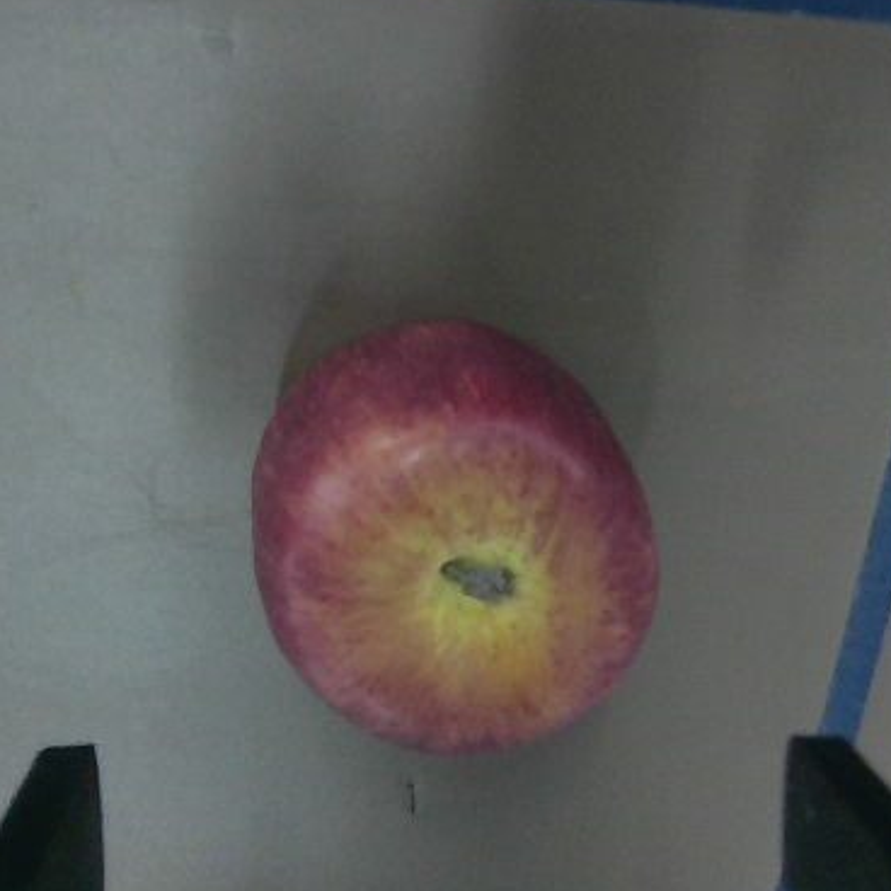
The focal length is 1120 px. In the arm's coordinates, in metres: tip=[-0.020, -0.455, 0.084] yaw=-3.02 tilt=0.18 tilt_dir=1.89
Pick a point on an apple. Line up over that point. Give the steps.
Apple: at (456, 565)
Where the gripper would land: (416, 656)
Offset right in the picture ≈ 0.007 m
Offset up in the picture ≈ 0.015 m
Picture right, in the arm's axes = (cos(yaw), sin(yaw)) = (cos(-3.02), sin(-3.02)) = (-0.993, -0.121)
Picture up, in the arm's axes = (-sin(yaw), cos(yaw)) = (0.121, -0.993)
Move = offset right * picture right + offset up * picture up = 0.007 * (-0.993, -0.121) + 0.015 * (0.121, -0.993) = (-0.005, -0.016) m
Goal = tip + move = (-0.020, -0.455) + (-0.005, -0.016) = (-0.025, -0.471) m
Distance to move = sqrt((-0.005)^2 + (-0.016)^2) = 0.017 m
Lined up before the move (within 0.02 m)? 0.017 < 0.02, so yes
